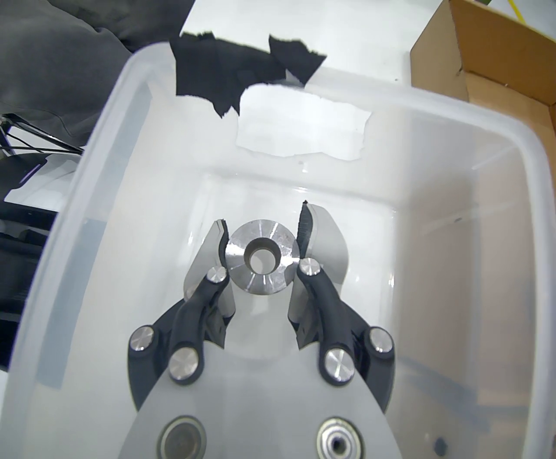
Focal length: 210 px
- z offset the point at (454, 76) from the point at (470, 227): 3.5 centimetres
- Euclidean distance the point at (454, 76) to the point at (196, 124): 19.8 centimetres
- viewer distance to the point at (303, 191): 18.2 centimetres
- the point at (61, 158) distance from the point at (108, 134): 55.1 centimetres
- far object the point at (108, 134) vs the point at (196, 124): the point at (196, 124)
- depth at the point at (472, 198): 11.3 centimetres
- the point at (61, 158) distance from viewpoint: 43.9 centimetres
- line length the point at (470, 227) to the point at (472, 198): 1.7 centimetres
